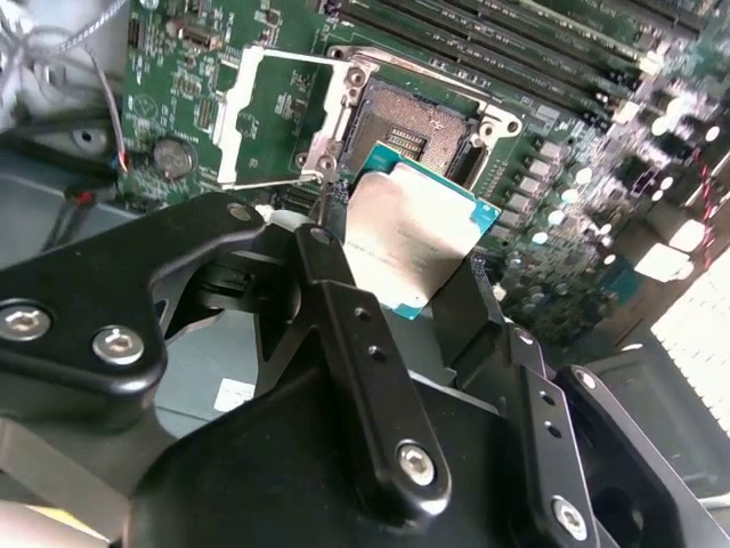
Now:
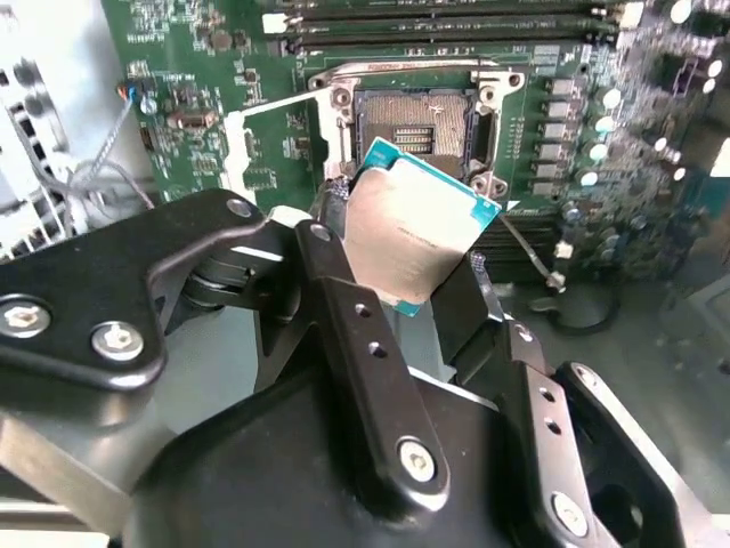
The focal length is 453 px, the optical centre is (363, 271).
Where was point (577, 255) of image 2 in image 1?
[506, 301]
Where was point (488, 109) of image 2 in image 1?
[482, 143]
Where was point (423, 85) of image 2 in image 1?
[434, 97]
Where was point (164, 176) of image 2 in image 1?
[137, 80]
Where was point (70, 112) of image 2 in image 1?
out of view
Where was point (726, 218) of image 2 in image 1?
[629, 308]
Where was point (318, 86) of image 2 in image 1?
[337, 56]
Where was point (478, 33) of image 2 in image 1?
[499, 72]
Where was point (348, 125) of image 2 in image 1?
[351, 106]
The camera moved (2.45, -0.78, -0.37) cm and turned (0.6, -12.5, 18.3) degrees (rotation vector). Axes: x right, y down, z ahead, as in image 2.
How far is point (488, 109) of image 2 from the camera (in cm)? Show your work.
Same point in image 1: (482, 143)
Lens distortion: small
Corrected for the turn = (482, 143) rotated by (-0.6, 12.5, -18.3) degrees = (543, 89)
Parallax in x = 543 − 488 = 55 px
Pixels from centre = 543 − 363 = 180 px
Depth = (focal length × move right − pixels from centre × move ahead) / parallax = (453 × 2.45 − 180 × (-0.37)) / 55 = (1109.85 − (-66.6)) / 55 = 1176.45 / 55 = 21.4 cm
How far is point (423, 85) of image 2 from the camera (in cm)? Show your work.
Same point in image 1: (434, 97)
Lens distortion: small
Corrected for the turn = (434, 97) rotated by (-0.6, 12.5, -18.3) degrees = (476, 64)
Parallax in x = 476 − 423 = 53 px
Pixels from centre = 476 − 363 = 113 px
Depth = (focal length × move right − pixels from centre × move ahead) / parallax = (453 × 2.45 − 113 × (-0.37)) / 53 = (1109.85 − (-41.81)) / 53 = 1151.66 / 53 = 21.7 cm
